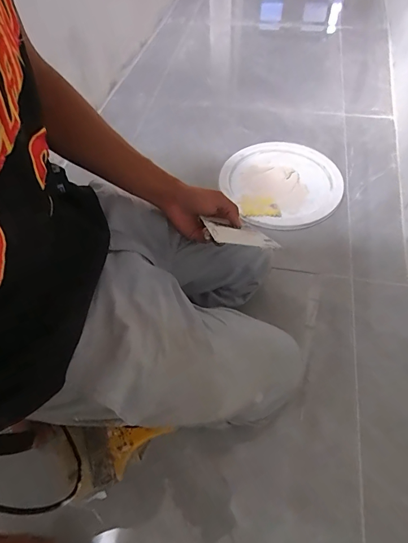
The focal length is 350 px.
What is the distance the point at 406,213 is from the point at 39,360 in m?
0.811

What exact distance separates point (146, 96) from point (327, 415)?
42.35 inches

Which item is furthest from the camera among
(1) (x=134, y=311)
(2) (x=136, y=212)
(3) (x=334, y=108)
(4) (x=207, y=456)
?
(3) (x=334, y=108)

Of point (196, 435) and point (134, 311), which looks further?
point (196, 435)

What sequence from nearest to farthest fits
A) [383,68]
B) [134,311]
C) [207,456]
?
[134,311] < [207,456] < [383,68]

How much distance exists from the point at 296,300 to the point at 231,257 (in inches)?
7.76

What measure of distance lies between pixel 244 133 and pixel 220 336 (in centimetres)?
79.0

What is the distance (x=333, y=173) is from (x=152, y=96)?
2.210 ft

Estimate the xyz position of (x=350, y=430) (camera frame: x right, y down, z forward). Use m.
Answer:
(0.237, 0.258, 0.573)

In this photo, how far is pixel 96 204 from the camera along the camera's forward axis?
1.597 ft

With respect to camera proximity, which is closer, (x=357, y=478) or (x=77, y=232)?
(x=77, y=232)

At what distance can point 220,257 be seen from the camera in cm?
59.6

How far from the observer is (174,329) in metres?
0.422

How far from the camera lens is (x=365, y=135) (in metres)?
1.045

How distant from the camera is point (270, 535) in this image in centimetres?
50.5

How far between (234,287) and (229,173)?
16.24 inches

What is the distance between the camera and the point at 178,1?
1.496 meters

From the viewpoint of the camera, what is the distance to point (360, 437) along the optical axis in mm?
567

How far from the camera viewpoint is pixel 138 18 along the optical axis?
4.002ft

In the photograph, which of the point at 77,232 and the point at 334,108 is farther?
the point at 334,108

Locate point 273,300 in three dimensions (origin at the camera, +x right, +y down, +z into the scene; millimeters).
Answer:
(143, 59, 728)

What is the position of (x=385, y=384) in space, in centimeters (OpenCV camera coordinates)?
(31.4, 19.7, 61.5)

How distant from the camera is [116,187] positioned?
0.518 metres
